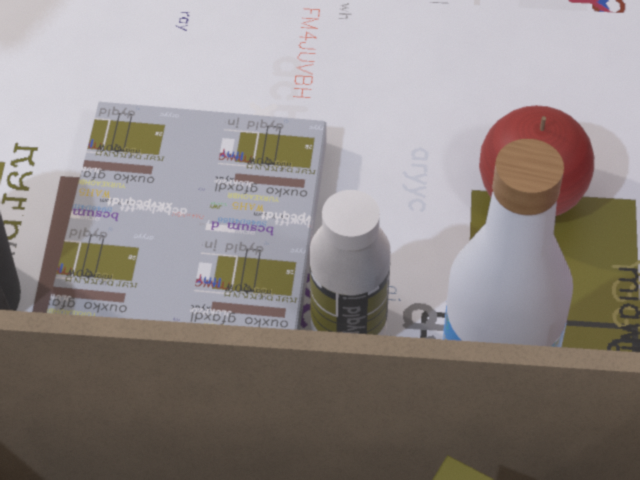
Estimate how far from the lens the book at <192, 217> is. 98.7 cm.
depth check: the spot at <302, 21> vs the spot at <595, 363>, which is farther The spot at <302, 21>.
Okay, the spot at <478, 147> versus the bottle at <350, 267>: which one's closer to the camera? The bottle at <350, 267>.
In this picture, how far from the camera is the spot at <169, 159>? 101.1 cm.
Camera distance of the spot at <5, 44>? 109.3 cm.
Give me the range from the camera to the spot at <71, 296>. 95.5 cm.
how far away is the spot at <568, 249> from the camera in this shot 99.8 cm.
